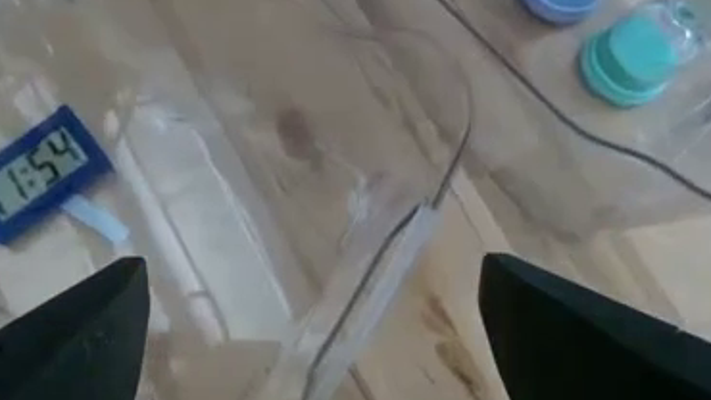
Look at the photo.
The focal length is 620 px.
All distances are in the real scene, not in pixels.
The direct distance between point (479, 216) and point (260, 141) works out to 11.1 centimetres.
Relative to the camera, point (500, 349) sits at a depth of 10.4 centimetres.
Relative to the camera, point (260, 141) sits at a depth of 30.0 centimetres.
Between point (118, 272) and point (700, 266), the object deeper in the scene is point (700, 266).
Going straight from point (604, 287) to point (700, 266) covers 5.0 centimetres.
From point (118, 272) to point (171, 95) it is 22.1 centimetres.
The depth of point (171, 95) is 29.9 centimetres.
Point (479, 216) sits 30.9 centimetres from the camera.
